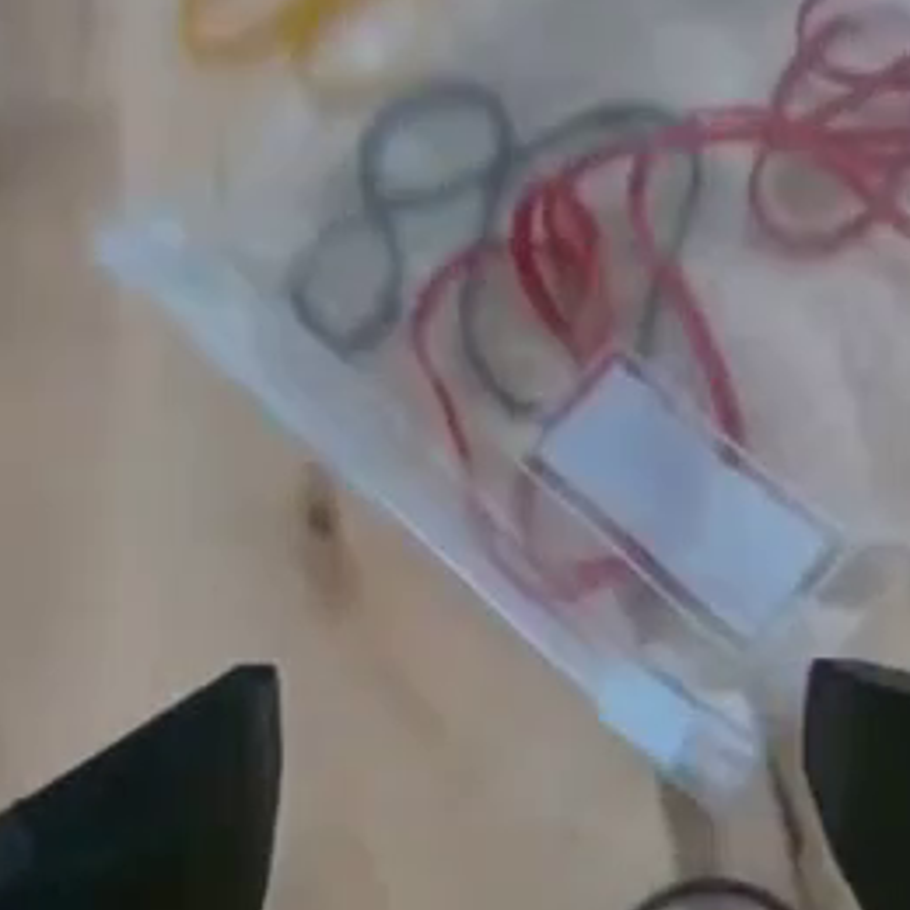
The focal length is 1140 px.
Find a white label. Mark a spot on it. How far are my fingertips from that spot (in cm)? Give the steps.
Where the fingertips would meet: at (544, 704), depth ~ 10.9 cm
White label: at (729, 540), depth ~ 18.7 cm
Forward = object depth - fingertip depth = 18.7 - 10.9 = 7.8 cm
Right of the fingertips ~ 3.8 cm
Down from the fingertips ~ -1.4 cm
Distance = sqrt(forward**2 + right**2 + down**2) = sqrt(7.8**2 + 3.8**2 + (-1.4)**2) = 8.8 cm
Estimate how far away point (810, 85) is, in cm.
21.9
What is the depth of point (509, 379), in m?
0.210
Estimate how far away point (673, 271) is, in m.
0.210
